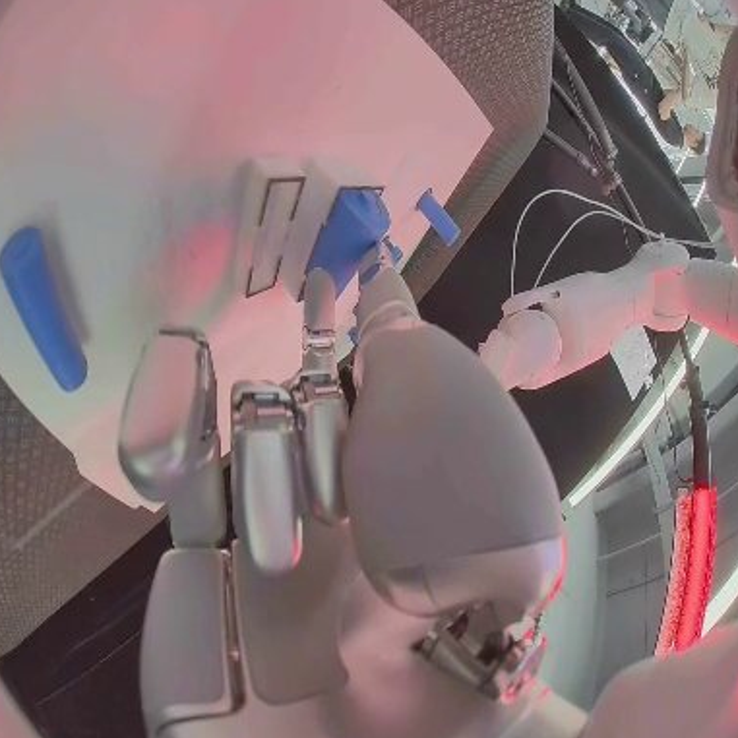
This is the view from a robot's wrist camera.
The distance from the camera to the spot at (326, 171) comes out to 0.103 m.
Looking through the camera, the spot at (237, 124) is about 0.066 m away.
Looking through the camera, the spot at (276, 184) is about 0.084 m away.
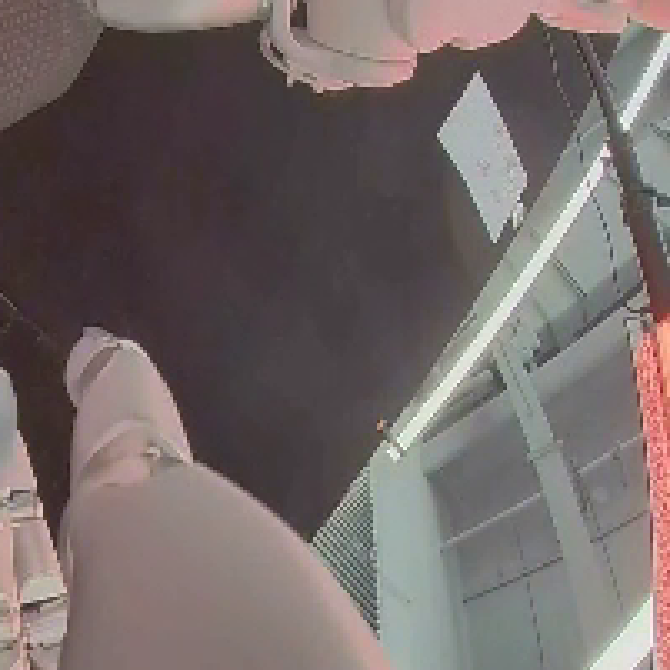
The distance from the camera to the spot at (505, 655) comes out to 2.479 m.
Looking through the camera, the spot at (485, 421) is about 3.362 m away.
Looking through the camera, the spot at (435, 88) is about 1.135 m away.
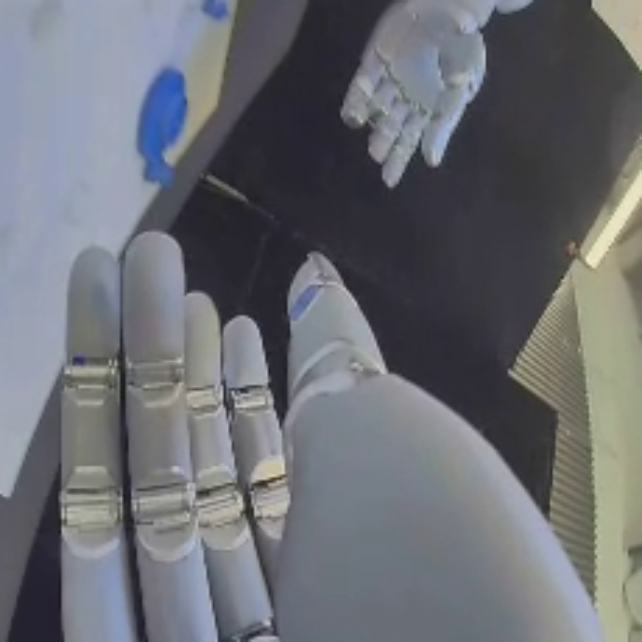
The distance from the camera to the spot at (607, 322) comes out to 2.032 m.
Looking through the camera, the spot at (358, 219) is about 1.055 m away.
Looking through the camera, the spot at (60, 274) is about 0.220 m away.
